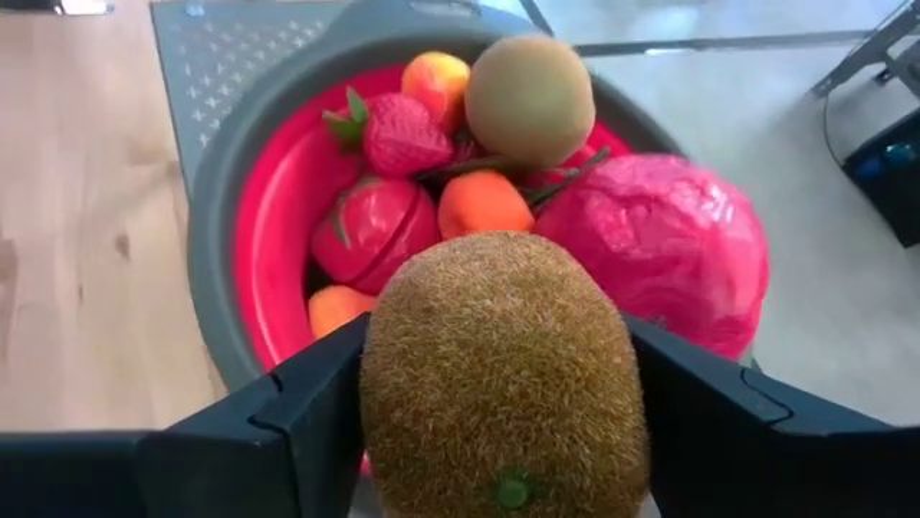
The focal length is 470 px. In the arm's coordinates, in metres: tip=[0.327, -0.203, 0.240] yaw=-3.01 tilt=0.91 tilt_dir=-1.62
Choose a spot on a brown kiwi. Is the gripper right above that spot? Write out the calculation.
Brown kiwi: pixel (500, 382)
Spot straight below the gripper: (502, 336)
Offset right in the image ≈ -0.011 m
Offset up in the image ≈ -0.020 m
Image right, in the arm's axes = (cos(yaw), sin(yaw)) = (cos(-3.01), sin(-3.01)) = (-0.991, -0.131)
Image up, in the arm's axes = (-sin(yaw), cos(yaw)) = (0.131, -0.991)
Move = offset right × image right + offset up × image up = -0.011 × (-0.991, -0.131) + (-0.020) × (0.131, -0.991) = (0.008, 0.021) m
Goal = tip + move = (0.327, -0.203) + (0.008, 0.021) = (0.335, -0.182) m
Distance to move = √(0.008² + 0.021²) = 0.022 m
Lined up (within 0.02 m)? 0.022 ≥ 0.02, so no
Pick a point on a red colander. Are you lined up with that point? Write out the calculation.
Red colander: pixel (281, 202)
Spot straight below the gripper: (502, 336)
Offset right in the image ≈ -0.066 m
Offset up in the image ≈ 0.065 m
Image right, in the arm's axes = (cos(yaw), sin(yaw)) = (cos(-3.01), sin(-3.01)) = (-0.991, -0.131)
Image up, in the arm's axes = (-sin(yaw), cos(yaw)) = (0.131, -0.991)
Move = offset right × image right + offset up × image up = -0.066 × (-0.991, -0.131) + 0.065 × (0.131, -0.991) = (0.074, -0.056) m
Goal = tip + move = (0.327, -0.203) + (0.074, -0.056) = (0.401, -0.259) m
Distance to move = √(0.074² + (-0.056)²) = 0.093 m
Lined up (within 0.02 m)? 0.093 ≥ 0.02, so no
